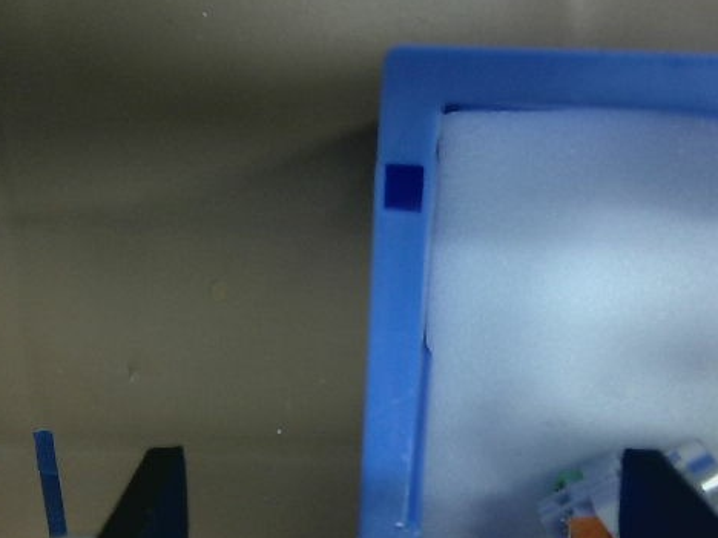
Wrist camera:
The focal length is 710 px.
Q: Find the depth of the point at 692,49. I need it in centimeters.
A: Approximately 26.1 cm.
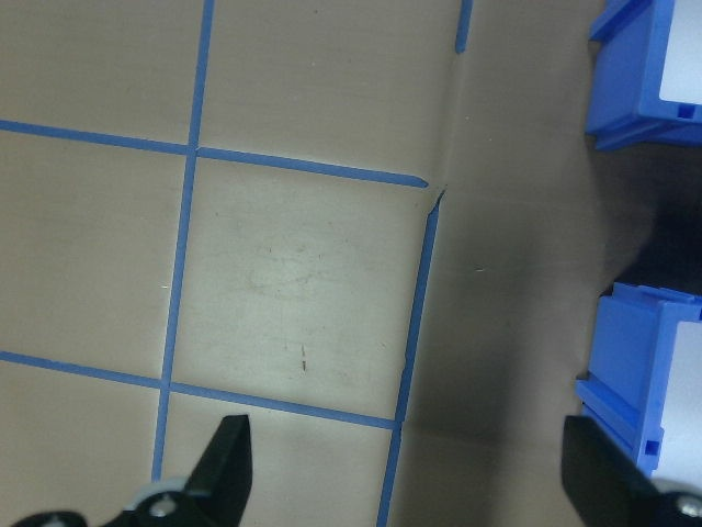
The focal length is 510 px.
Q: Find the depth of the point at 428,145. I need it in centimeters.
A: Approximately 47.1 cm.
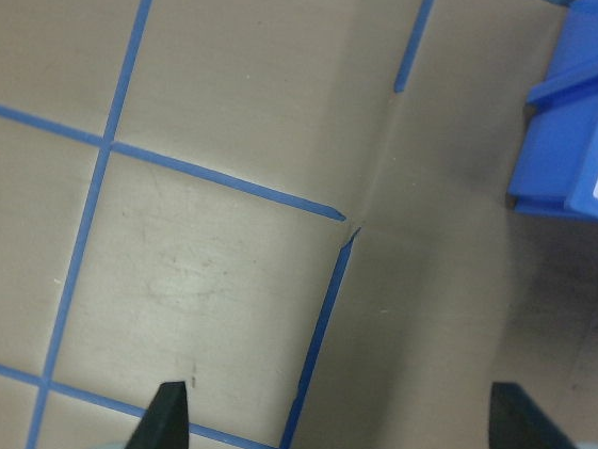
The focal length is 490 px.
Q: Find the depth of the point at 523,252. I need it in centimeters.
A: Approximately 45.4 cm.
